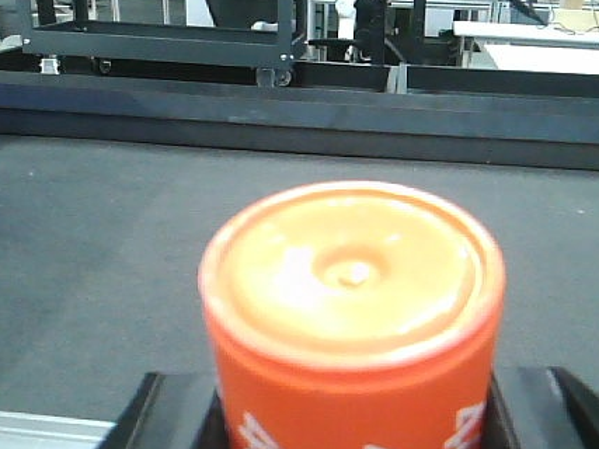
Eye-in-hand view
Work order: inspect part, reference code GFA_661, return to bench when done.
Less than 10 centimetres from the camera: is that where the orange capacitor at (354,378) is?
Yes.

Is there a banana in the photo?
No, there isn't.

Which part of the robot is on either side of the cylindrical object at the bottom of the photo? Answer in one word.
Gripper

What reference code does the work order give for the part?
GFA_661

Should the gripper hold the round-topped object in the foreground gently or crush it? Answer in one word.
Gently

